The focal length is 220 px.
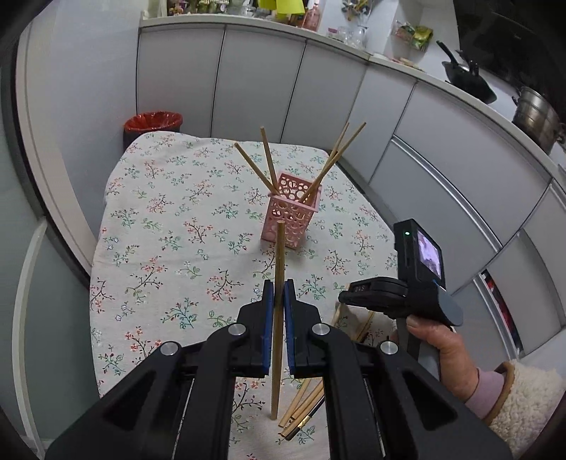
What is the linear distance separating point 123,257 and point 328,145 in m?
1.335

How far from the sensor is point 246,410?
194mm

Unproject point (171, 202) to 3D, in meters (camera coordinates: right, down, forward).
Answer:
(-0.216, -0.062, 0.391)

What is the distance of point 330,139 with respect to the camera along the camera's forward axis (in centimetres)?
129.6

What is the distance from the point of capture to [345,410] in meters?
0.040

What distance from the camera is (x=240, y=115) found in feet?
3.313

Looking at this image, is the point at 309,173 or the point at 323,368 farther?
the point at 309,173

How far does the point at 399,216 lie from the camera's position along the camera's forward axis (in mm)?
955

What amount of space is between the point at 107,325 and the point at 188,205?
269 mm

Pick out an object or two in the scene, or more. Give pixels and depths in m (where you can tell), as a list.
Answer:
- pink perforated holder (292, 219): 0.341 m
- bamboo chopstick (279, 262)
- floral cloth (170, 226): 0.354 m
- red-lined bin (153, 122): 0.772 m

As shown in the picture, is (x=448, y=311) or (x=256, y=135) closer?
(x=448, y=311)

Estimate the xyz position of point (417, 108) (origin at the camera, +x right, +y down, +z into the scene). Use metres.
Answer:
(0.625, -0.571, 0.723)

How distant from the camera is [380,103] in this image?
918mm

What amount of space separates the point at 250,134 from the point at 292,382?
1.171 m

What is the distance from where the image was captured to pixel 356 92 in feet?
3.457

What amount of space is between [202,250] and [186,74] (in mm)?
923

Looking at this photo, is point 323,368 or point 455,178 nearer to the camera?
point 323,368

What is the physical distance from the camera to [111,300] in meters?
0.236
